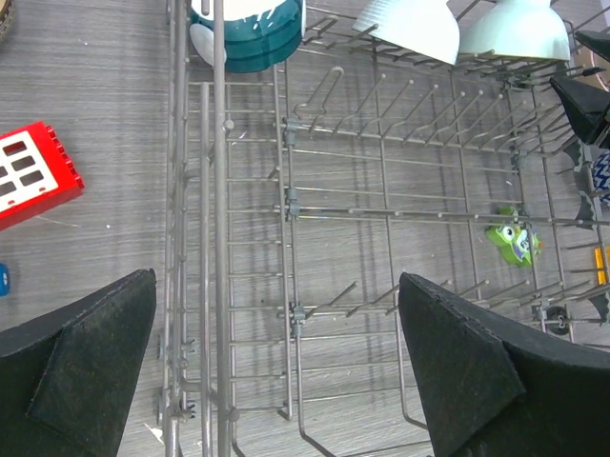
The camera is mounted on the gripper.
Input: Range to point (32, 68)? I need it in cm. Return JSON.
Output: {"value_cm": 37.0}
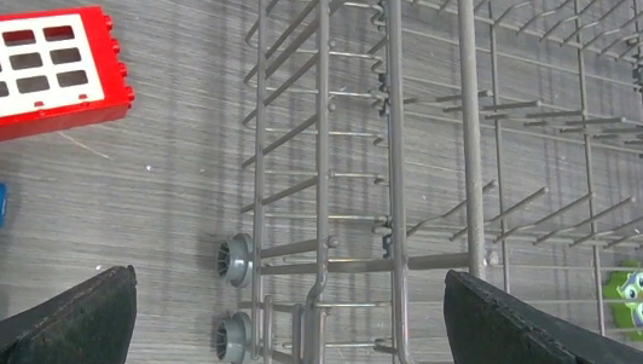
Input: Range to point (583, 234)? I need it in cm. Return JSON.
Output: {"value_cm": 51.9}
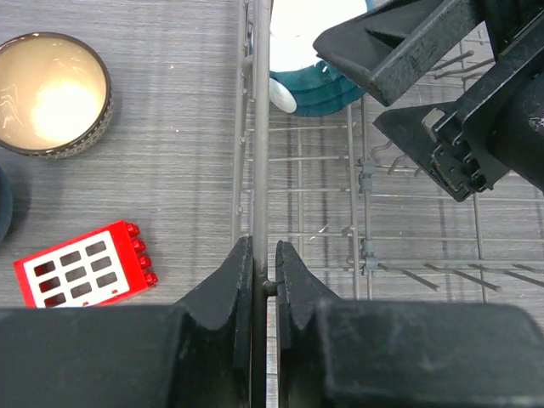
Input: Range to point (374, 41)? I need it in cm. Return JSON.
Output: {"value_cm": 17.8}
